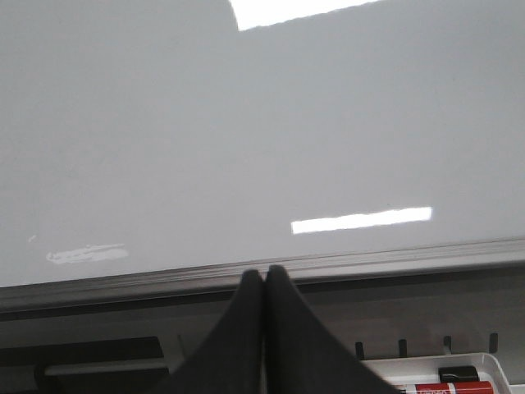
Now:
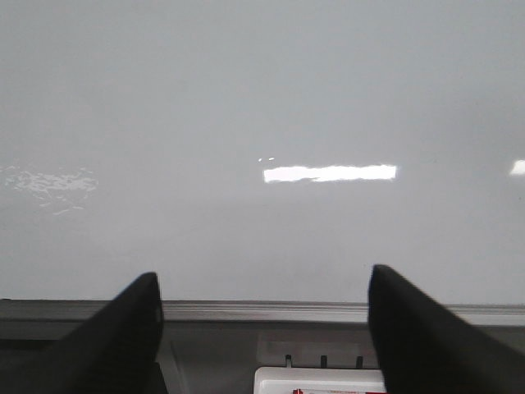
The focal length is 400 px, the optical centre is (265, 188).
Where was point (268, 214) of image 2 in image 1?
[271, 161]
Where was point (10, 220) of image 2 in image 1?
[1, 201]
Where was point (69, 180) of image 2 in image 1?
[60, 152]
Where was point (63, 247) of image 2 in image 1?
[55, 223]
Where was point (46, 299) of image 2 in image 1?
[36, 283]
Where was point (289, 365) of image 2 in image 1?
hidden
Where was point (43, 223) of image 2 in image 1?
[34, 201]
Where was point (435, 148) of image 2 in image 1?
[449, 65]
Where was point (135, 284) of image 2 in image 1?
on the gripper
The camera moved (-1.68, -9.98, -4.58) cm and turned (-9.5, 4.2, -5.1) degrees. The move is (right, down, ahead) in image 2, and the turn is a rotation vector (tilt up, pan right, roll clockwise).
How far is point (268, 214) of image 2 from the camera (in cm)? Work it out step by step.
In image 1: (271, 161)
Lens distortion: small
With the camera's turn undone = (271, 161) rotated by (9.5, -4.2, 5.1) degrees = (247, 92)
Shift in y = 92 - 214 = -122 px
Pixels from centre = 92 - 188 = -96 px
Depth = (focal length * move down - pixels from centre * move ahead) / shift = (400 * (-9.98) - (-96) * (-4.58)) / (-122) = (-3992 - 439.68) / (-122) = -4431.68 / (-122) = 36.3 cm
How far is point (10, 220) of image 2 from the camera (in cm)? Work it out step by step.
In image 1: (1, 201)
Lens distortion: small
With the camera's turn undone = (1, 201) rotated by (9.5, -4.2, 5.1) degrees = (-44, 107)
Shift in y = 107 - 220 = -113 px
Pixels from centre = 107 - 188 = -81 px
Depth = (focal length * move down - pixels from centre * move ahead) / shift = (400 * (-9.98) - (-81) * (-4.58)) / (-113) = (-3992 - 370.98) / (-113) = -4362.98 / (-113) = 38.6 cm
